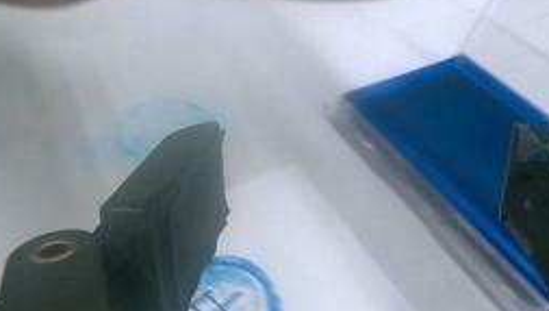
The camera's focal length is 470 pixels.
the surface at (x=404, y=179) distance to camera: 213 mm
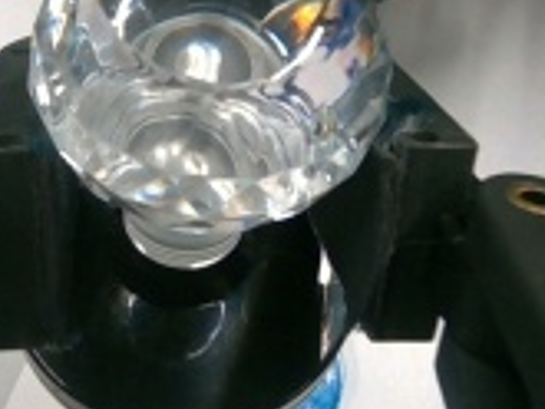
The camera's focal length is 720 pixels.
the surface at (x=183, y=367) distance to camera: 95 mm
